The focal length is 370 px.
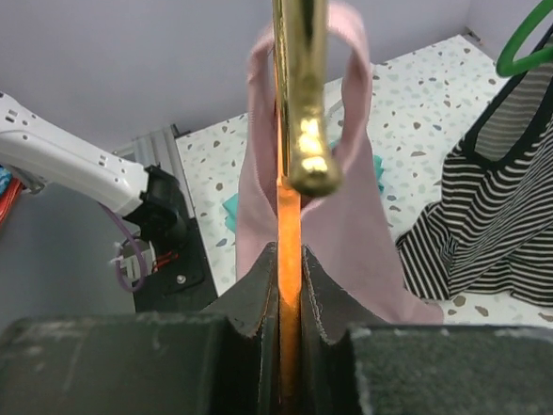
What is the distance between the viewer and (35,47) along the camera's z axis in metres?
0.625

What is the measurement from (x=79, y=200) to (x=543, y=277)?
2.651ft

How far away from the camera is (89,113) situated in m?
0.742

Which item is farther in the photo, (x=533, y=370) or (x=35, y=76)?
(x=35, y=76)

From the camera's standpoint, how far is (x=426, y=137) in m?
0.687

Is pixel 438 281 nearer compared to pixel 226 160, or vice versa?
pixel 438 281

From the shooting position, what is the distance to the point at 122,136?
2.645 feet

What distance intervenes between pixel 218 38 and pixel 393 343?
2.501 feet

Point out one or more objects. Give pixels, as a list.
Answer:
- hanger (288, 221)

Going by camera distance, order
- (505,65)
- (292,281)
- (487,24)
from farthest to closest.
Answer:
1. (487,24)
2. (505,65)
3. (292,281)

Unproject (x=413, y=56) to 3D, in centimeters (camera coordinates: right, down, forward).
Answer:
(31.4, -34.6, 82.9)

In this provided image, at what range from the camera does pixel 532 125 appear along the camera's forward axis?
0.974 ft

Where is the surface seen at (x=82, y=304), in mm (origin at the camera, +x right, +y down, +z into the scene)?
(-315, 157, 612)

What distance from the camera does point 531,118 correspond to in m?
0.297

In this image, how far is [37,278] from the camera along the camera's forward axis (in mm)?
659

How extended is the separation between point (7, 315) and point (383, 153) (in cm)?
70.5

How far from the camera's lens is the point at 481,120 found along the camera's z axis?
33.8 cm

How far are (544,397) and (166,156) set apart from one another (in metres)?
0.798
